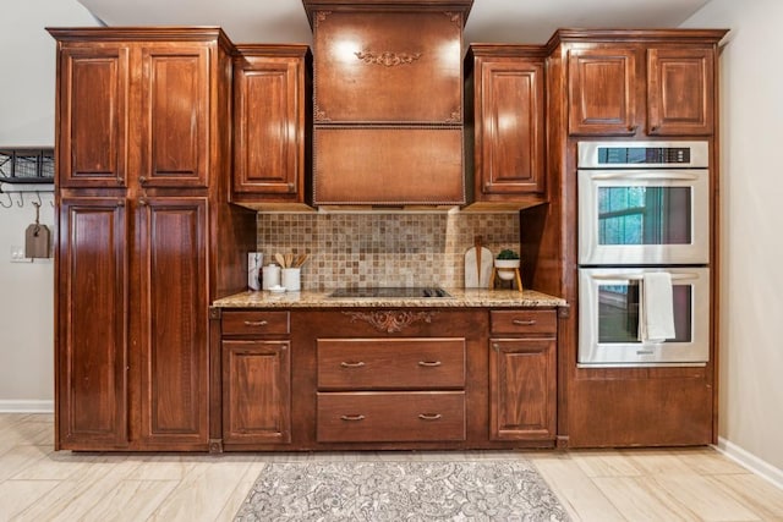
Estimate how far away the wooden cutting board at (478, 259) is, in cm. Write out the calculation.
Endpoints: (478, 235), (478, 288)
Actual size ~ 38.3 cm
Size in pixels = 288 - 235 = 53 px
Focal length ~ 440 px
Depth = focal length * actual size / size in pixels = 440 * 38.3 / 53 = 318.0 cm
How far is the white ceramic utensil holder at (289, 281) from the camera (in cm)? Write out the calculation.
Endpoints: (291, 267), (291, 291)
Actual size ~ 16.6 cm
Size in pixels = 291 - 267 = 24 px
Depth = focal length * actual size / size in pixels = 440 * 16.6 / 24 = 304.3 cm
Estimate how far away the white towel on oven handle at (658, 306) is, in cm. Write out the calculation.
Endpoints: (655, 272), (659, 342)
Actual size ~ 39.0 cm
Size in pixels = sqrt((659 - 655)**2 + (342 - 272)**2) = 70 px
Depth = focal length * actual size / size in pixels = 440 * 39.0 / 70 = 245.1 cm
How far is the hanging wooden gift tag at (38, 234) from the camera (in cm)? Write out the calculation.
Endpoints: (37, 202), (37, 259)
Actual size ~ 38.6 cm
Size in pixels = 259 - 202 = 57 px
Depth = focal length * actual size / size in pixels = 440 * 38.6 / 57 = 298.0 cm
